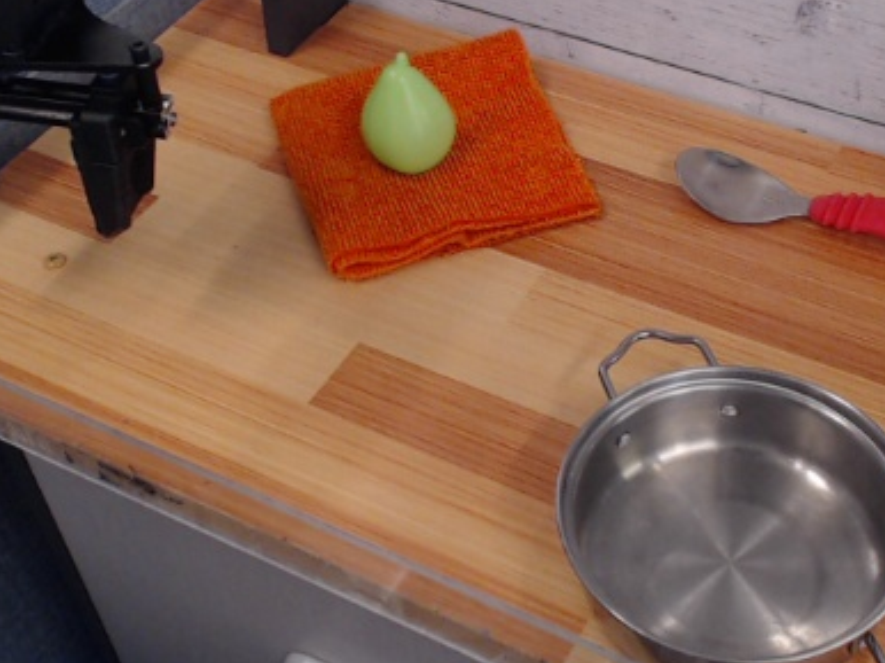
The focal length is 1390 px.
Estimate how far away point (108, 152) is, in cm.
42.3
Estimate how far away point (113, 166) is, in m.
0.43
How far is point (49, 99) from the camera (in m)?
0.42
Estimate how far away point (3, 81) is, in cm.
43.1
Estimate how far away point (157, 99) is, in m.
0.42
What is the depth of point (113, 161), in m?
0.42
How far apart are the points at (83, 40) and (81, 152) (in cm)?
3.4
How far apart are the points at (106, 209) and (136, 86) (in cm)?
4.2
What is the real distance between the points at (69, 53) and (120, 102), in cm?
2.0
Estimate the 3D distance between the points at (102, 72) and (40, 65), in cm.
2.0
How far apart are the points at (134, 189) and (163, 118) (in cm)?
4.3
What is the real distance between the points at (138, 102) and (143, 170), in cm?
3.9
